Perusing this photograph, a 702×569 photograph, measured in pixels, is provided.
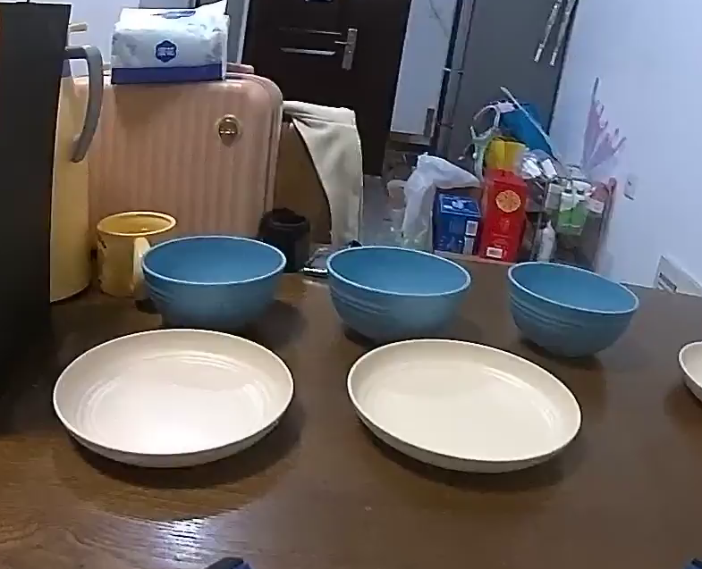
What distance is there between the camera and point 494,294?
869 millimetres

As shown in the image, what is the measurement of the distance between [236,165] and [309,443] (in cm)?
42.7

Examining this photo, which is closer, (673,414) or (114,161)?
(673,414)

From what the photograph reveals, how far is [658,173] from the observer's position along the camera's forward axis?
77.36 inches

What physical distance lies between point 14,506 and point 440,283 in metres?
0.49

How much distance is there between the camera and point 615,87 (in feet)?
7.97

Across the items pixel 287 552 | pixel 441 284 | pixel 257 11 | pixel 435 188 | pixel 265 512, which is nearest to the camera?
pixel 287 552

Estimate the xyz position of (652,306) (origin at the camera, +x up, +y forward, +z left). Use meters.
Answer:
(-0.023, 0.896, -0.431)

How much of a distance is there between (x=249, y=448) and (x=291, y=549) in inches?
4.61

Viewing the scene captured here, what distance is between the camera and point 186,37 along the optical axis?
2.483ft

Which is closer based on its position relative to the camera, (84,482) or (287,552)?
(287,552)

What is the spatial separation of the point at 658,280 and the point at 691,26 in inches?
32.89

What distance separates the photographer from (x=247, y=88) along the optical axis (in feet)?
2.61

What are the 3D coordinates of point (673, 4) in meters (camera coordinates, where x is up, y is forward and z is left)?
(1.004, 1.944, -1.029)

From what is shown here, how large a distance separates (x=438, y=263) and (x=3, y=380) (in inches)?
18.62

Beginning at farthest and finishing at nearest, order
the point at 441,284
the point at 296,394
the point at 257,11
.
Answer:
the point at 257,11
the point at 441,284
the point at 296,394

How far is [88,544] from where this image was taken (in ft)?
1.26

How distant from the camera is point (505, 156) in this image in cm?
293.3

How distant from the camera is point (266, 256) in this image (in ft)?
2.38

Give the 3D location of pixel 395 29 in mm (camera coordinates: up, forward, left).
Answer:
(2004, 4956, -278)

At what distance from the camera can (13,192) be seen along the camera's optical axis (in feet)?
1.80

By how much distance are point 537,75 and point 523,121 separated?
530 mm

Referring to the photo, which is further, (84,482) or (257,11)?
(257,11)
